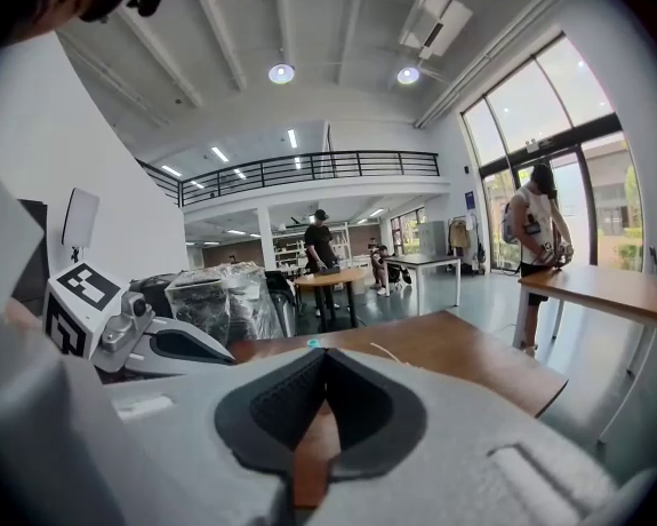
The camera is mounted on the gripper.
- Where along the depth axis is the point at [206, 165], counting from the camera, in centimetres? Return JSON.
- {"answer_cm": 515.5}
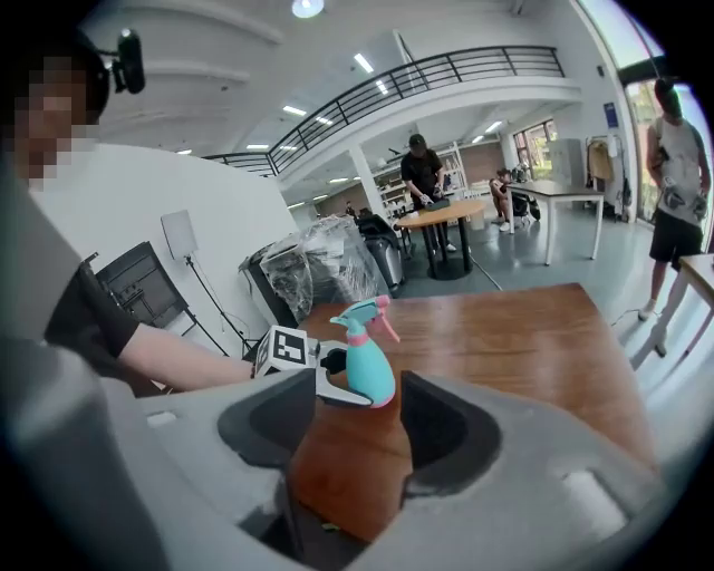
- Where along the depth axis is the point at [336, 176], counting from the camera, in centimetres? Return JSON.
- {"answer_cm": 479.5}
